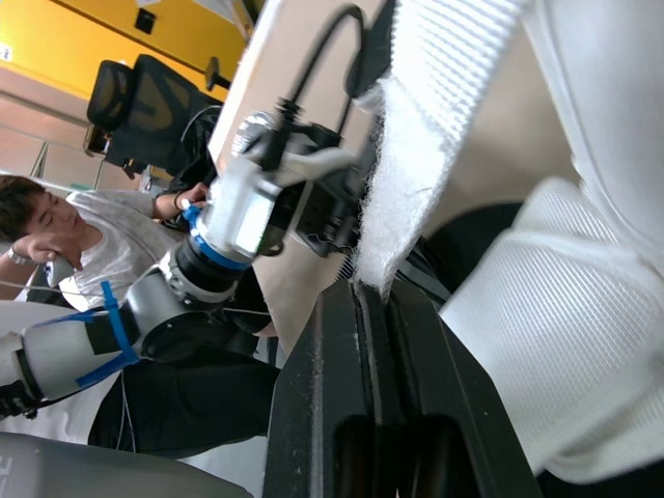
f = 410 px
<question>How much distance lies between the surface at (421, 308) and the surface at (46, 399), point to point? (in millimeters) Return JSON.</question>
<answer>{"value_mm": 353}</answer>
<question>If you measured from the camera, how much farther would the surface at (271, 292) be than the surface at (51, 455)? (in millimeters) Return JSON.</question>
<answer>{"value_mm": 150}</answer>
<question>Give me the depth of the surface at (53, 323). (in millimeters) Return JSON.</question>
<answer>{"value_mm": 325}</answer>
